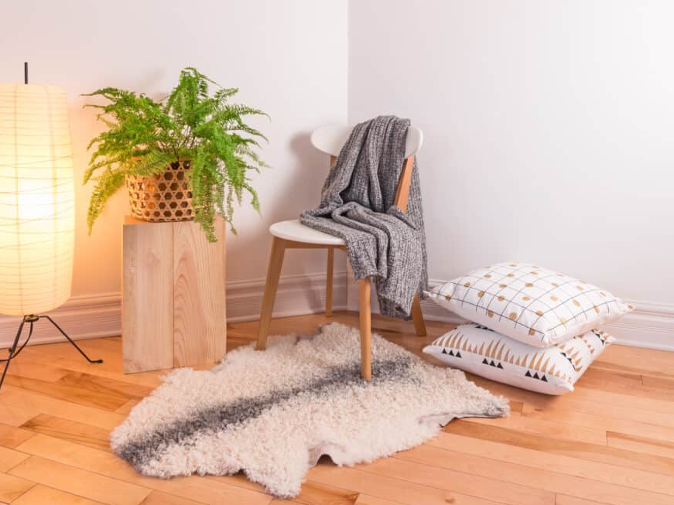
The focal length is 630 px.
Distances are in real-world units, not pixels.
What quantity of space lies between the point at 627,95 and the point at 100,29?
5.99 ft

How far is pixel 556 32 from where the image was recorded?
7.38 ft

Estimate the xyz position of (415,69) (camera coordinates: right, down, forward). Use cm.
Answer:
(31, -72, 248)

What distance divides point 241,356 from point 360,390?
0.46 meters

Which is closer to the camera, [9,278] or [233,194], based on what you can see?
[9,278]

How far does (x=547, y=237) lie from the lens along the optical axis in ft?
7.76

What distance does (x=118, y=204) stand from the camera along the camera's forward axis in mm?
2291

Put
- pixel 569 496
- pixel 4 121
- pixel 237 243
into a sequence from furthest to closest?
1. pixel 237 243
2. pixel 4 121
3. pixel 569 496

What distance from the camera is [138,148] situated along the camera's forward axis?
1.96 m

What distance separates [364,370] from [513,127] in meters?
1.10

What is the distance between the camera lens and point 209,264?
2006 mm

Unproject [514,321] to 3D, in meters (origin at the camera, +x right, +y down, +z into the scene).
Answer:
(0.52, 0.20, 1.88)

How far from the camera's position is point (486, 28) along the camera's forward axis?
2353 mm

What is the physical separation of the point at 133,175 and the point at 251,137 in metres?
0.64

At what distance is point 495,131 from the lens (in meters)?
2.39

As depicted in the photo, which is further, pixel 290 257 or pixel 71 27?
pixel 290 257

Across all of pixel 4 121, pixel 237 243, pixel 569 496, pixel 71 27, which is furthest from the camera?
pixel 237 243

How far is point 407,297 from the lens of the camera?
79.9 inches

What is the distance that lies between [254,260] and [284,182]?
341 mm

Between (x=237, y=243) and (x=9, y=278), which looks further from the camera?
(x=237, y=243)

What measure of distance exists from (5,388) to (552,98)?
80.6 inches

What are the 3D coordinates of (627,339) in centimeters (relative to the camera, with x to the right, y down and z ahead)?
(105, 32, 232)

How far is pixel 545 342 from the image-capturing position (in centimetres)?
181
